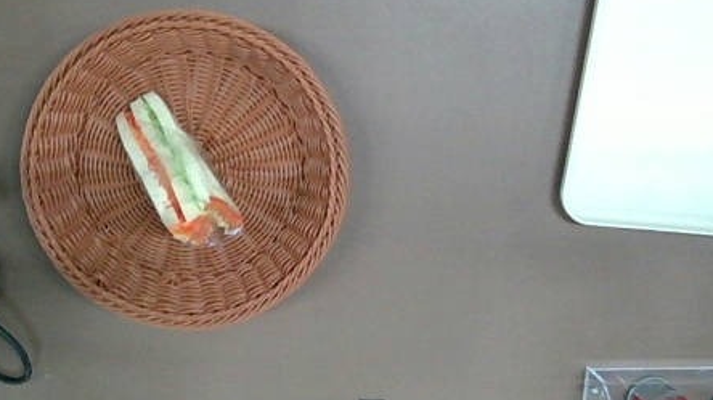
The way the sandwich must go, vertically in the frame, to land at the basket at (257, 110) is up.
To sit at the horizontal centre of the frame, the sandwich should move right.
